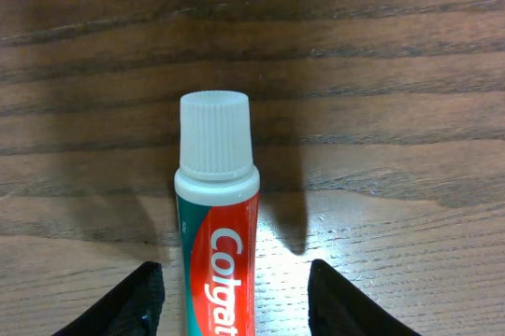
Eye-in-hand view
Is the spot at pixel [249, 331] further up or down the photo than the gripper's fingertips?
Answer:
down
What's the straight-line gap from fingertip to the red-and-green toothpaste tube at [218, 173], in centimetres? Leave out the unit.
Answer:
4.1
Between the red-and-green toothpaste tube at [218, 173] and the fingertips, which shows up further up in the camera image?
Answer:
the red-and-green toothpaste tube at [218, 173]
